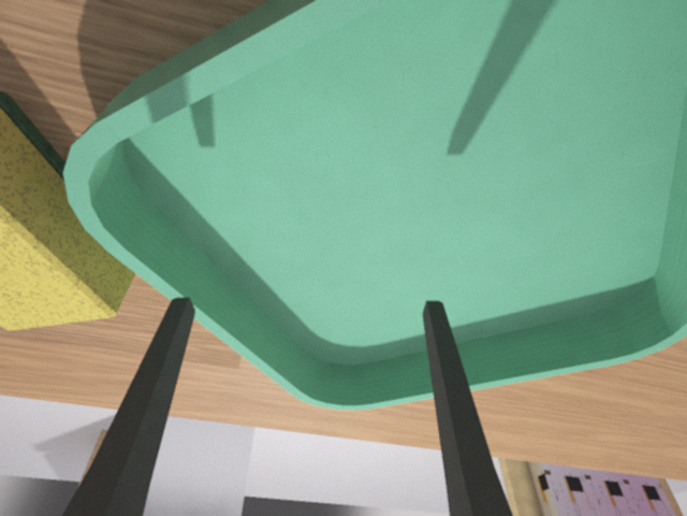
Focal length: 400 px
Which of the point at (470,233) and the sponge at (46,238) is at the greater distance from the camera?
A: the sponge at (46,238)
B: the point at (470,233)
B
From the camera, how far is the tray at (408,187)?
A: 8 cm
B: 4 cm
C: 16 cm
C
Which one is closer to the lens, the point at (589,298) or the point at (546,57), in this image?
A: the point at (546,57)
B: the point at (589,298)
A
